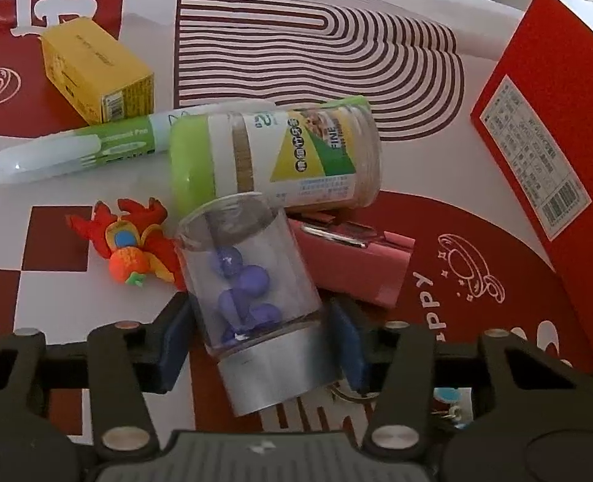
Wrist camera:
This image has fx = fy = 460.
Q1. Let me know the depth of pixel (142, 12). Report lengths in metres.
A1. 0.259

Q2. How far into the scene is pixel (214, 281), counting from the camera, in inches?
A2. 5.3

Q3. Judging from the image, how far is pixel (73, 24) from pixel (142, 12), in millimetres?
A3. 67

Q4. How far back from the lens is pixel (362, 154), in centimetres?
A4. 17.5

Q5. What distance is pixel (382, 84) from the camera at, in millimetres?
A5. 281

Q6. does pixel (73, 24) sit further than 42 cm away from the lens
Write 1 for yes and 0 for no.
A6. 0

